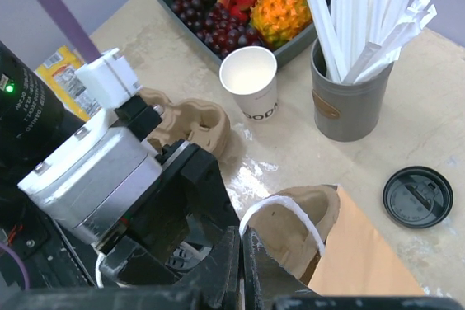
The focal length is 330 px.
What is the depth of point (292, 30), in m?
0.55
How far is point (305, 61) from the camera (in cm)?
60.1
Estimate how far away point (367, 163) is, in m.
0.52
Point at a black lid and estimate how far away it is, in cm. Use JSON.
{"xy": [417, 197], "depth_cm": 47.8}
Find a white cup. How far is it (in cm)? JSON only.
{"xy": [247, 72], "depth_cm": 51.9}
